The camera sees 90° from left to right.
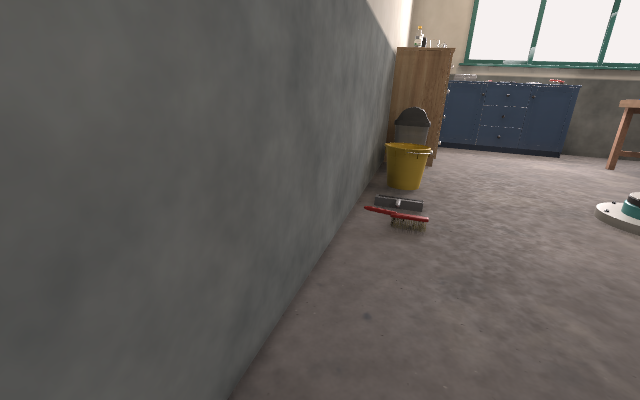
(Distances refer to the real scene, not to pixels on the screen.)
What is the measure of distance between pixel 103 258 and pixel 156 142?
0.126m

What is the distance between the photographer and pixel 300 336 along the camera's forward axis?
747mm

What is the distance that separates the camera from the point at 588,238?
1.423m

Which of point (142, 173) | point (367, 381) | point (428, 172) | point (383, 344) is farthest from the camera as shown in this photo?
point (428, 172)

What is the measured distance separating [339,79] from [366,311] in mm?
710

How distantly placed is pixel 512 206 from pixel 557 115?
2610mm

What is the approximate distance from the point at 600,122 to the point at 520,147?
104.1cm

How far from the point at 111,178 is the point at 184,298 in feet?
0.647

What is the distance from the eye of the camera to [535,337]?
78.8 cm

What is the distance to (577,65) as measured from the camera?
375.6 centimetres

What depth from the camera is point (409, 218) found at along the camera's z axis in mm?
1389

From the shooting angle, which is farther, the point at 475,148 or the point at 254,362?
the point at 475,148

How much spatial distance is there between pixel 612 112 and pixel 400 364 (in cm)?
474.7

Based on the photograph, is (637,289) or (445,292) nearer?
(445,292)

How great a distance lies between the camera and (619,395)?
63.9 centimetres

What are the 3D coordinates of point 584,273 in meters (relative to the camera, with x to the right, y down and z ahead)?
(0.914, 0.254, 1.113)

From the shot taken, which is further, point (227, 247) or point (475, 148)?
point (475, 148)

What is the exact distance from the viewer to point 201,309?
0.465 metres

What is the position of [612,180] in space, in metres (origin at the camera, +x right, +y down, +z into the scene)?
(2.435, -0.162, 2.681)

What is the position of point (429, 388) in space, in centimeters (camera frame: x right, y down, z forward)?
(21.4, 36.9, 63.1)

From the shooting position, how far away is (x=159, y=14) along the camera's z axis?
32.2 centimetres

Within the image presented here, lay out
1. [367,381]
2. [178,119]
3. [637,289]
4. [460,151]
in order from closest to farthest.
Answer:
[178,119]
[367,381]
[637,289]
[460,151]

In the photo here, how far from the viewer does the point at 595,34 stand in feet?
11.980
